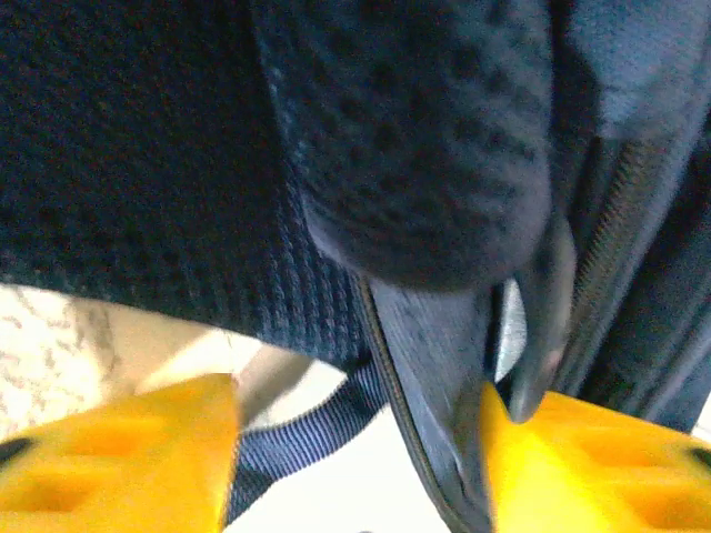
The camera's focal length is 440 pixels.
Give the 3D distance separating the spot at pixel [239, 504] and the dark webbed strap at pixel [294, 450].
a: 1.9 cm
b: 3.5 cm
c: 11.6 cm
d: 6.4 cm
a
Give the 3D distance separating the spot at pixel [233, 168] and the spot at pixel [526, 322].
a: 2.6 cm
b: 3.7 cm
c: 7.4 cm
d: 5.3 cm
d
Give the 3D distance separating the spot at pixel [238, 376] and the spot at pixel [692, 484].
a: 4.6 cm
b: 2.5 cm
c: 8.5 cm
c
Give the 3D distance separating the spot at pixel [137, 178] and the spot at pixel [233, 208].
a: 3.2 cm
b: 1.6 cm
b
